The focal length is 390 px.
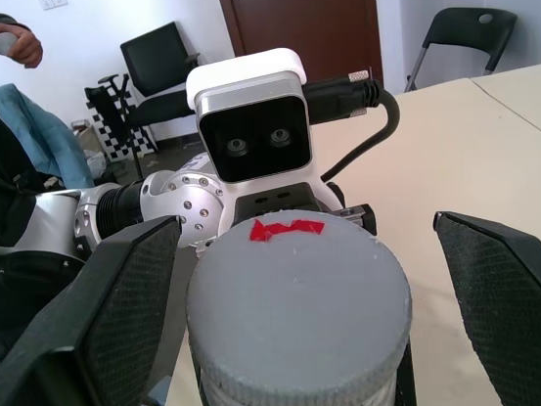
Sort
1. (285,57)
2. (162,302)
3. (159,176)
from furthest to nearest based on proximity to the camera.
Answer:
(159,176) > (285,57) > (162,302)

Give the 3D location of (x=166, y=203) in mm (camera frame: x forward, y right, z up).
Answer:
(269, -72, 0)

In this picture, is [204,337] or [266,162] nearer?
[204,337]

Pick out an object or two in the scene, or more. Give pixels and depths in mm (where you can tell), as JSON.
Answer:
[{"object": "person", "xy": [28, 48]}, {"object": "grey ribbed lid", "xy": [301, 290], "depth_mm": 81}]

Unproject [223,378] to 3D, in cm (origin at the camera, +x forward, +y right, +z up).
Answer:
(7.1, -0.9, -3.2)

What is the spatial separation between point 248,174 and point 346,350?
105mm

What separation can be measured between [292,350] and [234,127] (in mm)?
94

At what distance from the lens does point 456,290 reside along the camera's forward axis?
91 mm

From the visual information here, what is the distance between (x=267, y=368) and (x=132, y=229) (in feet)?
0.133

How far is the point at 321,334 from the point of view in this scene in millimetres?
72

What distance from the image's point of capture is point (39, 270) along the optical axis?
27.7cm

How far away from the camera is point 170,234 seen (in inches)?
3.52

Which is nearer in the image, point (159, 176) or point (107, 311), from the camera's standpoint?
point (107, 311)

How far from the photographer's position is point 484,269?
78 millimetres

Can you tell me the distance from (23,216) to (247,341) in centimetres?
27.0

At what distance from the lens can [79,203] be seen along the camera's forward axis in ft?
0.981

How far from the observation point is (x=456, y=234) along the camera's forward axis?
0.292 ft

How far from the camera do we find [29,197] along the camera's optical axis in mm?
290
